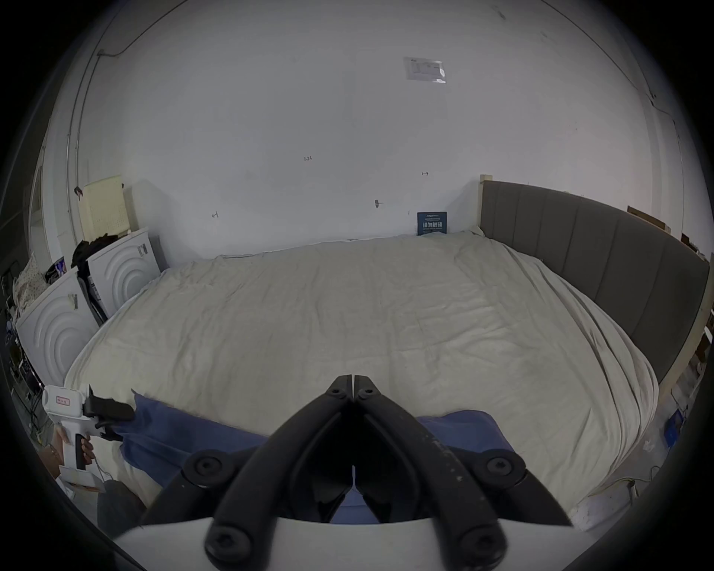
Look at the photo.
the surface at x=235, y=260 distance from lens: 996 mm.
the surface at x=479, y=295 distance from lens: 505 mm.
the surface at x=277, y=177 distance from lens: 990 mm.
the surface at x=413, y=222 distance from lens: 1117 mm.
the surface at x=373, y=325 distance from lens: 459 mm.
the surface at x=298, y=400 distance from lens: 308 mm.
